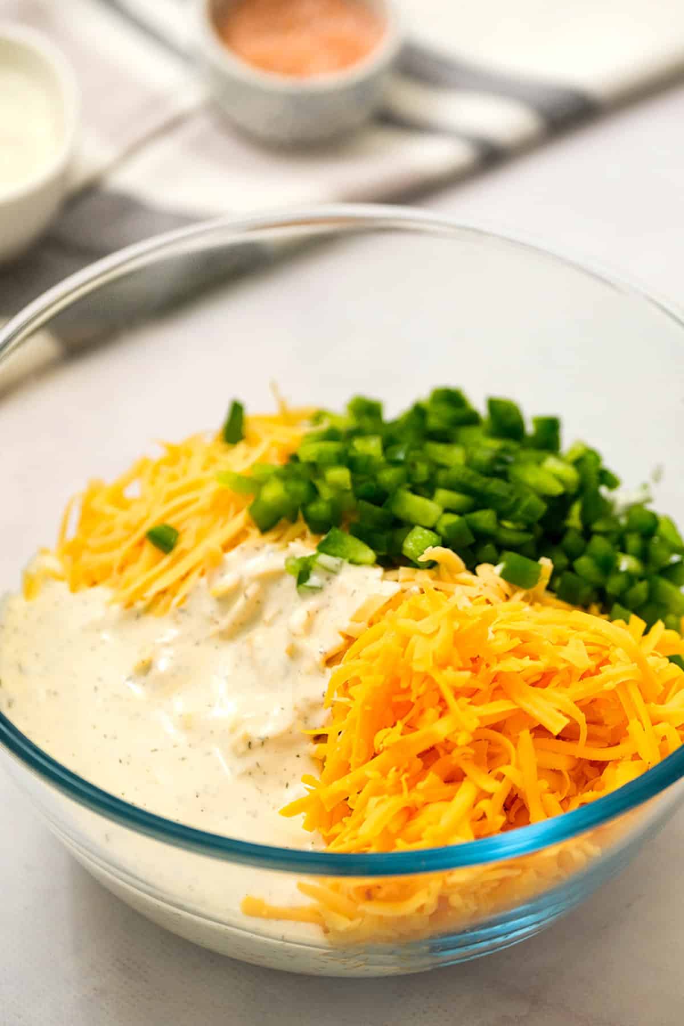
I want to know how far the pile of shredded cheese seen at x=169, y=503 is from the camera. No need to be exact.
0.54 meters

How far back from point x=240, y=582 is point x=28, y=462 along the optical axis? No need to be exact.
0.08 meters

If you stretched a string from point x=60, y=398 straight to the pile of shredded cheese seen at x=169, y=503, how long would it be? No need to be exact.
0.11 meters

